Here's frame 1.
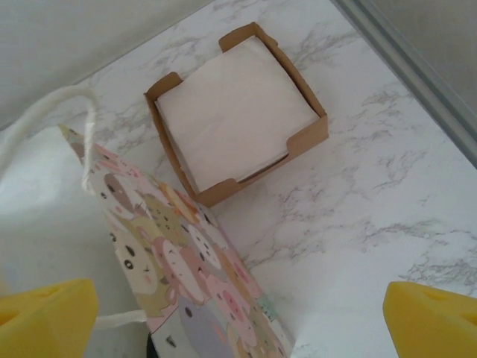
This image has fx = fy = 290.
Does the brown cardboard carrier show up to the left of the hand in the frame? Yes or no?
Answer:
no
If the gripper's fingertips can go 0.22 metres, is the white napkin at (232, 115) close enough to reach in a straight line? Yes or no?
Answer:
no
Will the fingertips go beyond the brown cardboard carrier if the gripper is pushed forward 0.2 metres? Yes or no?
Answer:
no
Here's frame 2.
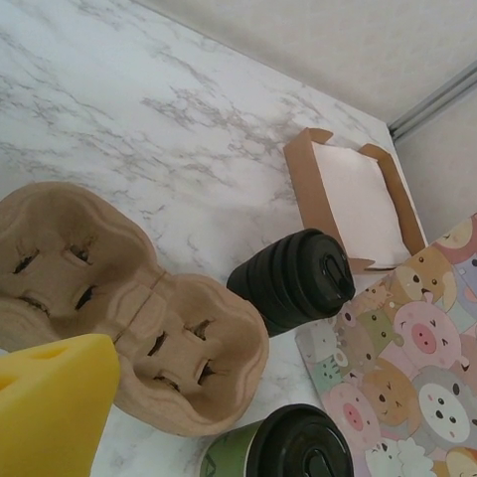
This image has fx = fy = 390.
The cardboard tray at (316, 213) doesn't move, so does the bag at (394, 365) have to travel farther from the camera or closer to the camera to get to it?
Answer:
farther
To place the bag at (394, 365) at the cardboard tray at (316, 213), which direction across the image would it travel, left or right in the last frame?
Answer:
left
